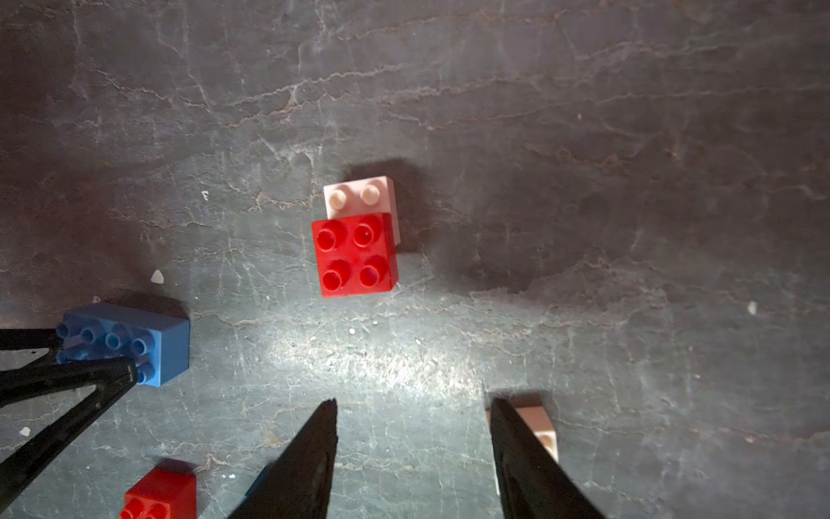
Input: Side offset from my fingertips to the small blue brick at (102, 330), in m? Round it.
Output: That's 0.18 m left.
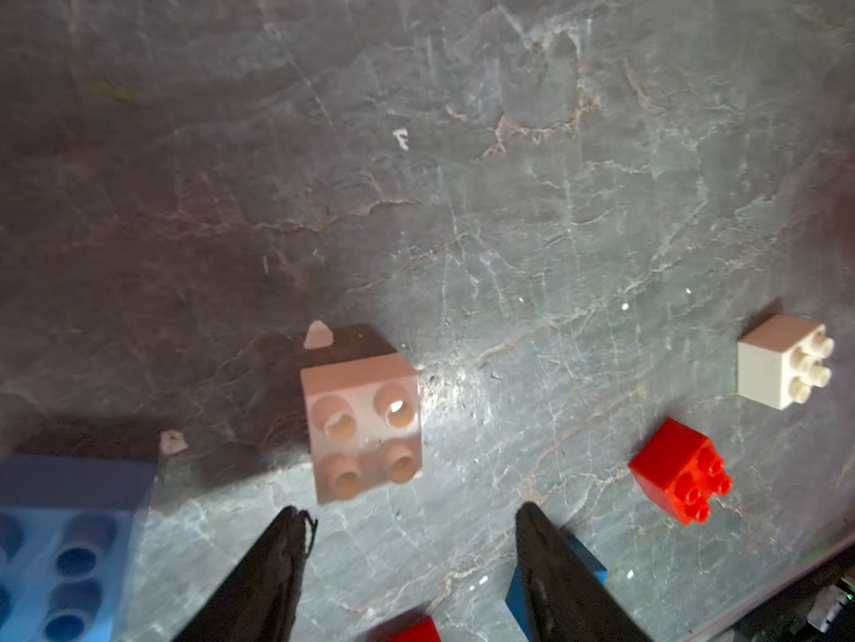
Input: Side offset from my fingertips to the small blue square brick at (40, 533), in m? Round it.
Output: That's 0.08 m left.
